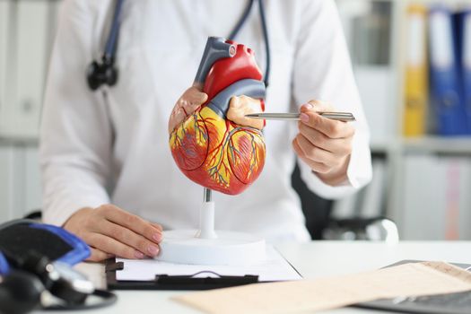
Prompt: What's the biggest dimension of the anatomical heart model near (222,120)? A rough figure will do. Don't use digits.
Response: Nineteen centimetres

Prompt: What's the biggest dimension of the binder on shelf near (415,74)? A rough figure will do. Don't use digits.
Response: Thirty-three centimetres

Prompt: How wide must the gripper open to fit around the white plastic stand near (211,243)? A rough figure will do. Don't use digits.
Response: Thirteen centimetres

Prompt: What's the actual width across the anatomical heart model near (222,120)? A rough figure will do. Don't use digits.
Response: Eleven centimetres

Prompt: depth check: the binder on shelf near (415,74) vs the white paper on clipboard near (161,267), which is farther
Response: The binder on shelf

